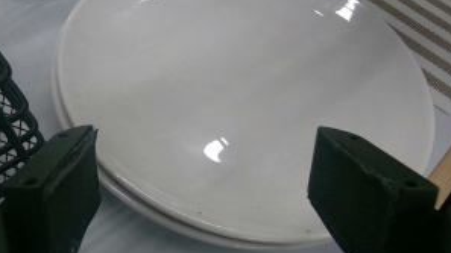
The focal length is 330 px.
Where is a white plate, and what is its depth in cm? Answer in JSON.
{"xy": [242, 85], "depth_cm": 19.4}
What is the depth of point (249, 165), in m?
0.169
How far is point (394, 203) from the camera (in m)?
0.067
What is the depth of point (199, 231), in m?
0.134
